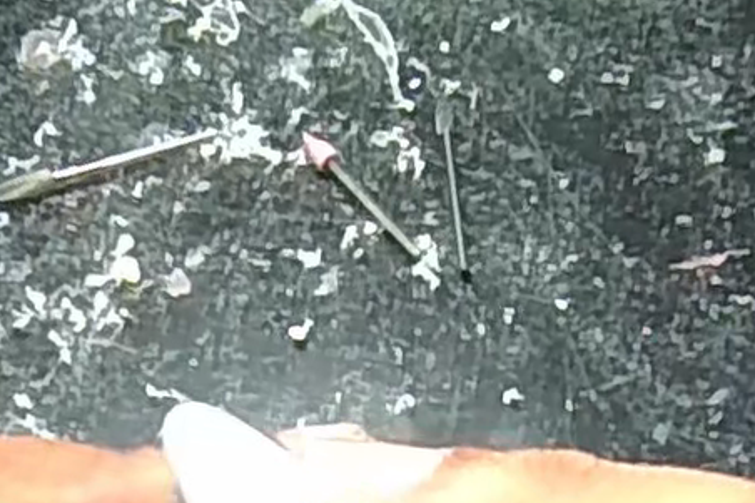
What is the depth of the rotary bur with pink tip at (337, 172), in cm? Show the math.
Edge pixels: (302, 136), (421, 255)
True size ≈ 3.7 cm
Apparent size = sqrt((421 - 302)^2 + (255 - 136)^2) = 168 px
Focal length ≈ 1160 px
Depth = focal length * true size / apparent size = 1160 * 3.7 / 168 = 25.5 cm
